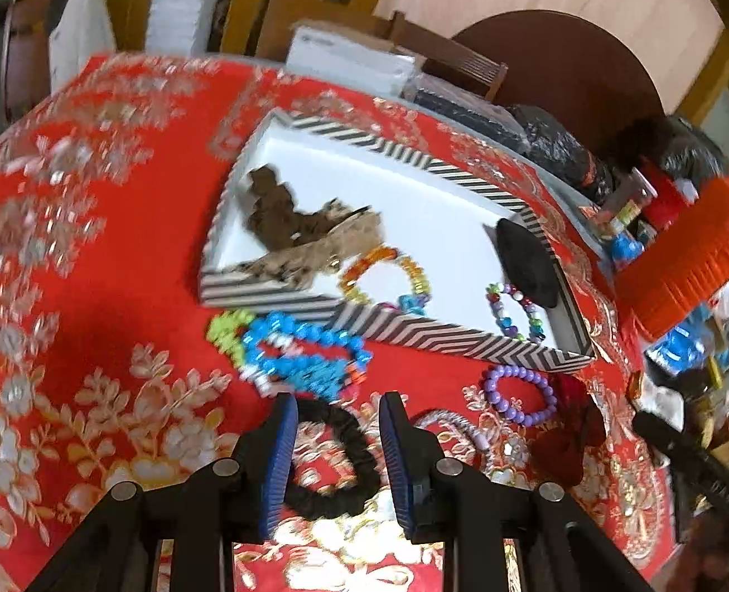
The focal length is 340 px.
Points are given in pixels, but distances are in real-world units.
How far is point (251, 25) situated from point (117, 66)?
622mm

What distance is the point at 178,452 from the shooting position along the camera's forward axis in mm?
139

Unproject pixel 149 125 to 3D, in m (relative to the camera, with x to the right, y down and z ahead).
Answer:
(-0.225, -0.188, 0.283)

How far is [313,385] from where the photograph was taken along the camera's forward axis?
179 millimetres

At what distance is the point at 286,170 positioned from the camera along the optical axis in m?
0.30

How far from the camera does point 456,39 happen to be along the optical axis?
903 millimetres

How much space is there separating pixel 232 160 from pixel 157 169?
72mm

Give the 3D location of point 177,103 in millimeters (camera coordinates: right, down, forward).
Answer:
(-222, -239, 325)

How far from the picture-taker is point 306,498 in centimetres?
14.2

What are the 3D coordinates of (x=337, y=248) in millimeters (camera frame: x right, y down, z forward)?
(-18, -33, 236)

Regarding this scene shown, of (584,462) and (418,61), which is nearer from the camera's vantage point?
(584,462)

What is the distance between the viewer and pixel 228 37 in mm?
778

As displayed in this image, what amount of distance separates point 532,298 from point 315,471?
0.27 m

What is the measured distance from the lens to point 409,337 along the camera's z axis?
0.713ft

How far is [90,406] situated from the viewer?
12.9 cm

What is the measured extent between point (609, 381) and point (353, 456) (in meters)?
0.33

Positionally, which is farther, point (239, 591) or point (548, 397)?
point (548, 397)

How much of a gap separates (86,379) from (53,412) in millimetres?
28

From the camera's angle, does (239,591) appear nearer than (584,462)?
Yes

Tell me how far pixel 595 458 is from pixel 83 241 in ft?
1.52

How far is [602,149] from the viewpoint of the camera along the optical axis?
3.686 feet

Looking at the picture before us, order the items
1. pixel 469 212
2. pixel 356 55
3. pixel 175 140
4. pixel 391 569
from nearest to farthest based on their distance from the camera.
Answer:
1. pixel 391 569
2. pixel 175 140
3. pixel 469 212
4. pixel 356 55

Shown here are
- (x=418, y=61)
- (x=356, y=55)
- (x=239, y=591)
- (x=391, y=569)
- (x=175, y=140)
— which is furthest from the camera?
(x=418, y=61)
